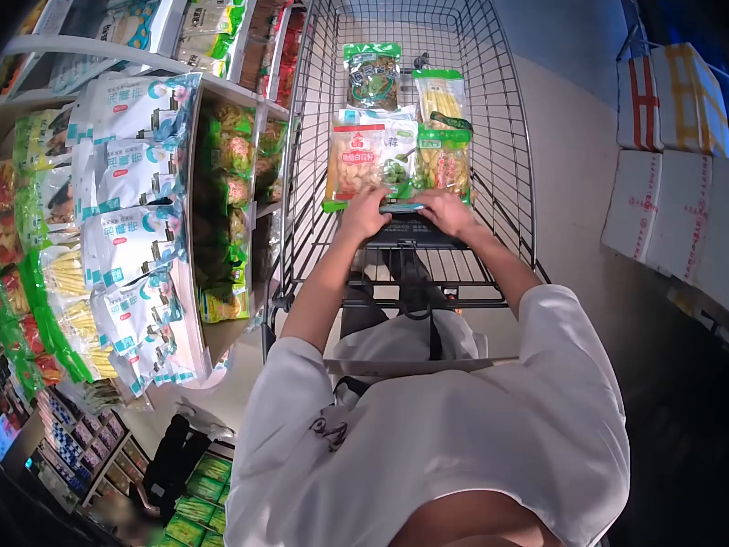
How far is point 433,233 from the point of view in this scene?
60.7 cm

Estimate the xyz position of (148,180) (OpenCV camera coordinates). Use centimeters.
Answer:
(-43.2, -18.9, 41.3)

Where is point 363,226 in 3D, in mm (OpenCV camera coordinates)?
(-2, -80, 471)

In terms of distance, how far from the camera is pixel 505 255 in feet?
1.33

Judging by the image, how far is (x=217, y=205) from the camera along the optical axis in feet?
2.52

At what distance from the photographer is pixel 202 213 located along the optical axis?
0.74 meters

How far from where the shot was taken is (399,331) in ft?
1.85

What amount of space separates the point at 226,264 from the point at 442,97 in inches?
33.63

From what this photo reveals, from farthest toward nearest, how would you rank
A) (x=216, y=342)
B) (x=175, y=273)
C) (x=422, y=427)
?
(x=216, y=342) → (x=175, y=273) → (x=422, y=427)

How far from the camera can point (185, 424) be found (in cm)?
196.2

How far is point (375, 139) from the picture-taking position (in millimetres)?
617

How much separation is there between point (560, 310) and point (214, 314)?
3.289ft

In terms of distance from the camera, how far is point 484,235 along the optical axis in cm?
44.2

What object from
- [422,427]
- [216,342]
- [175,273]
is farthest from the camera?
[216,342]

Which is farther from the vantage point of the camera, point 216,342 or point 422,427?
point 216,342

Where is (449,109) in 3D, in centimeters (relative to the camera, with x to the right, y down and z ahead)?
(23.2, -45.0, 64.4)

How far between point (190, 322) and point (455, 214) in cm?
68.4

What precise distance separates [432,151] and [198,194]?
67.3 centimetres

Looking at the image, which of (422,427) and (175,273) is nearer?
(422,427)

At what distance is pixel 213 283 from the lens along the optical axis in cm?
86.7

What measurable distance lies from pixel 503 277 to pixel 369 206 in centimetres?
26.5

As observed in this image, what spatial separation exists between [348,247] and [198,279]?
67.7 centimetres
